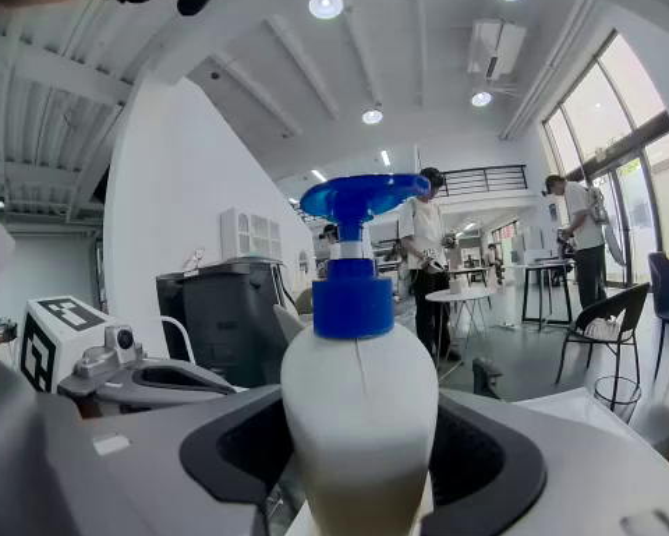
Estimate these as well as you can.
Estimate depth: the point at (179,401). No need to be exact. ~0.1 meters
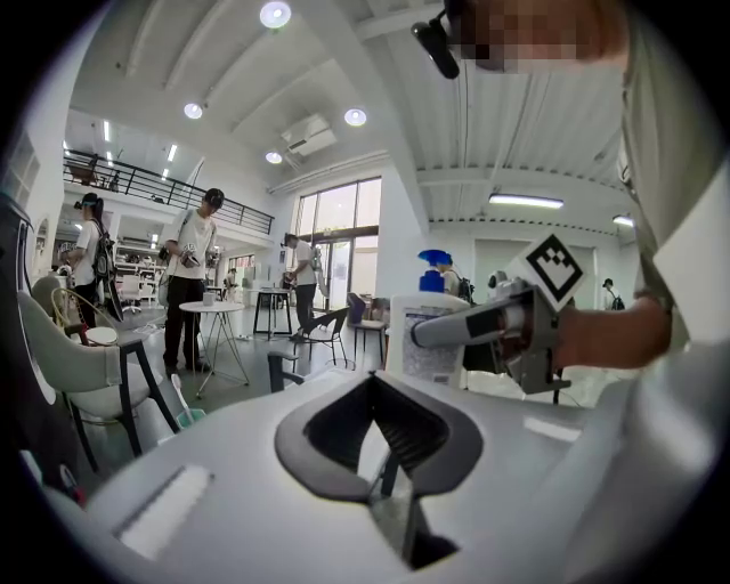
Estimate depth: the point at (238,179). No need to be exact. ~4.5 meters
